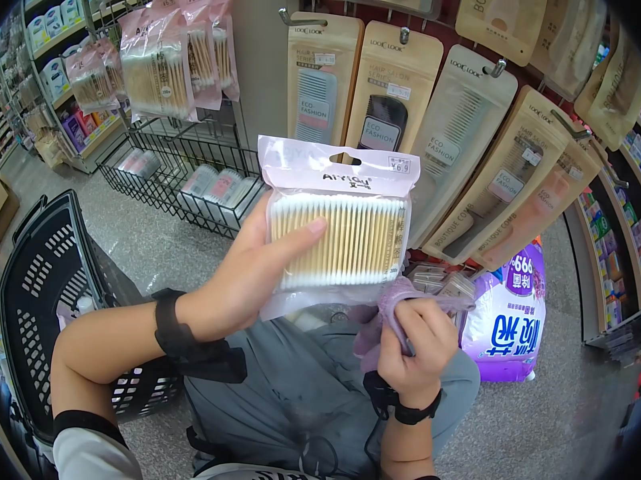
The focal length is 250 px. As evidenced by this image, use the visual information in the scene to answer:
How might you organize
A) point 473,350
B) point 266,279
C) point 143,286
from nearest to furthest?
point 266,279 → point 473,350 → point 143,286

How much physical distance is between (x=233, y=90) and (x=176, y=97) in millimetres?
90

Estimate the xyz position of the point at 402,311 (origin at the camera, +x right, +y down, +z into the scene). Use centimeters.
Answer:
(7.2, 6.3, 20.1)

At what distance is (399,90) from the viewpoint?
0.18m

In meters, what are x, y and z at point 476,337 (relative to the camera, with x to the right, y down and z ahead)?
(0.374, 0.233, 0.470)

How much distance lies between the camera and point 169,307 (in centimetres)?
16.4

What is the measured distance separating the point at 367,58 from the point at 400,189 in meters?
0.13

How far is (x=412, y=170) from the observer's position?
21.8cm

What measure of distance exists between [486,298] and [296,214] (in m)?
0.55

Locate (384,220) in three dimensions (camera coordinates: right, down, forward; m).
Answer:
(0.054, -0.016, 0.204)

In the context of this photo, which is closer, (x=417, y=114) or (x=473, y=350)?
(x=417, y=114)

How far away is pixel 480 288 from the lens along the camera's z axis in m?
0.51

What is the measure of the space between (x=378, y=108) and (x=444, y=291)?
365mm

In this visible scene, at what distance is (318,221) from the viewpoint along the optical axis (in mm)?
184

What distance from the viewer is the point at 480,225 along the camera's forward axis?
0.897 feet

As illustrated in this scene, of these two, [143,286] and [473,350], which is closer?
[473,350]

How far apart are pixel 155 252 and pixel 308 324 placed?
0.56 metres

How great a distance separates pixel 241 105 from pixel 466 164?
29.8 centimetres

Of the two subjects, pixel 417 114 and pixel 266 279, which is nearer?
pixel 266 279

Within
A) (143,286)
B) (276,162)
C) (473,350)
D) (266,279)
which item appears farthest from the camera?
(143,286)

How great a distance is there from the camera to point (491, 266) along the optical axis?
0.34m

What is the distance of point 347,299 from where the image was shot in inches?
8.99

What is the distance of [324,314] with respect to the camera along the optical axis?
2.041 ft
